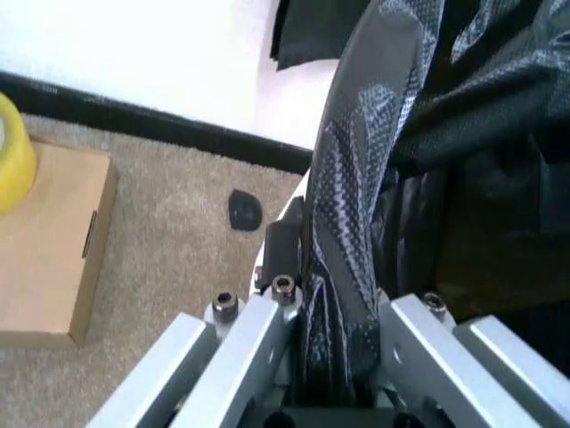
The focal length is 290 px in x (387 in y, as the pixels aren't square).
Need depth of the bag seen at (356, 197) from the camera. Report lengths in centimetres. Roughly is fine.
9 cm

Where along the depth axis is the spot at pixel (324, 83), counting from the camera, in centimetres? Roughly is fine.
45 cm

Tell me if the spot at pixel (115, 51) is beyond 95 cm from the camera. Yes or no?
no

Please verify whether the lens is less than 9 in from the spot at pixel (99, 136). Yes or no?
no

